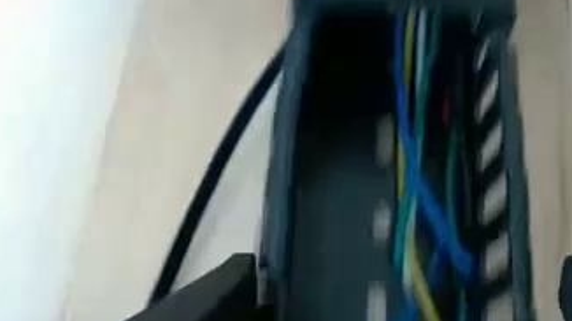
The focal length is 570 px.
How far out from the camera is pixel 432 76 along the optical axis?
6.07 inches

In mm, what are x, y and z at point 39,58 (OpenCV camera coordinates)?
(-77, -32, 192)

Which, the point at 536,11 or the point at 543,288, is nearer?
the point at 543,288

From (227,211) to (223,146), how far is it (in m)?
0.02

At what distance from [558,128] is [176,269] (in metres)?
0.12

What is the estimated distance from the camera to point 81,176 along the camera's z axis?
17.6cm

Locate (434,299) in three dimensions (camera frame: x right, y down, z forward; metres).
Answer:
(0.039, 0.036, 0.142)

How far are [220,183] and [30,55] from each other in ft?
0.25

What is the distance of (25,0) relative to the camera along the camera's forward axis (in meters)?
0.20

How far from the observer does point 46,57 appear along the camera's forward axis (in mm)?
192

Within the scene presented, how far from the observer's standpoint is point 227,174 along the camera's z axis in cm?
17.3

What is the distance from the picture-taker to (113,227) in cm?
17.0

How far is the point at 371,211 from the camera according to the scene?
15.3cm

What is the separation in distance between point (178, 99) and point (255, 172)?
0.04 meters

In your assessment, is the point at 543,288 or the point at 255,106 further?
the point at 255,106

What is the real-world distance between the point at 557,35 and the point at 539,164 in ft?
0.16

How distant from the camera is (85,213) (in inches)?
6.76

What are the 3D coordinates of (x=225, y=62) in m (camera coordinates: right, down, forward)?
(-0.019, -0.031, 0.188)

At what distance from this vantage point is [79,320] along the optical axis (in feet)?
0.53

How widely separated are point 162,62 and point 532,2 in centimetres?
12.7
